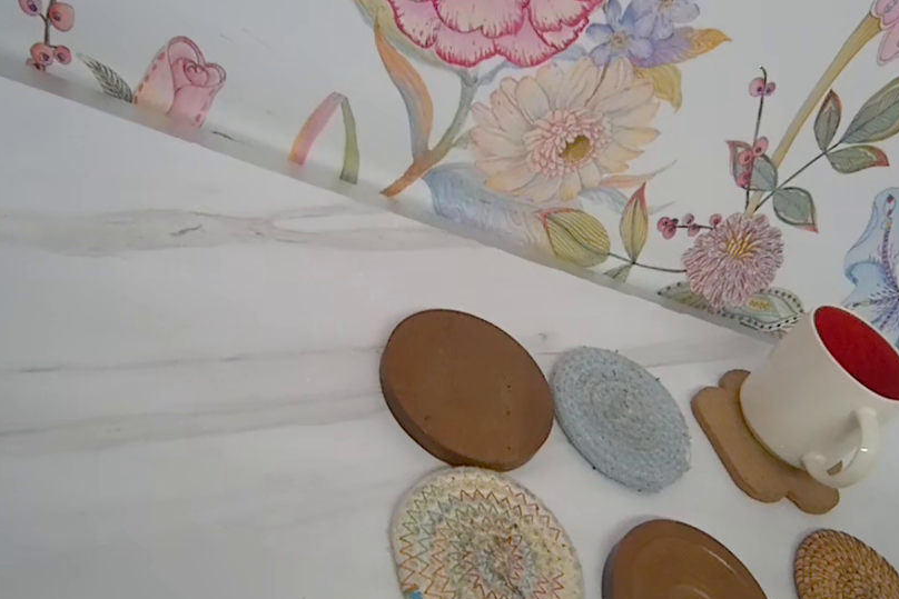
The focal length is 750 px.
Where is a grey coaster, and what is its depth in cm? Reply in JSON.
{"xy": [621, 415], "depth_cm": 48.5}
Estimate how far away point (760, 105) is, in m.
0.55
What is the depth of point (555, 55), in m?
0.51
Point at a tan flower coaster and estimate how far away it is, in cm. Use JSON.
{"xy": [769, 480], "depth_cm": 50.8}
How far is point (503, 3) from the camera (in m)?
0.48
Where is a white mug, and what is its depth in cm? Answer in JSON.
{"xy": [828, 387], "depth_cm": 47.3}
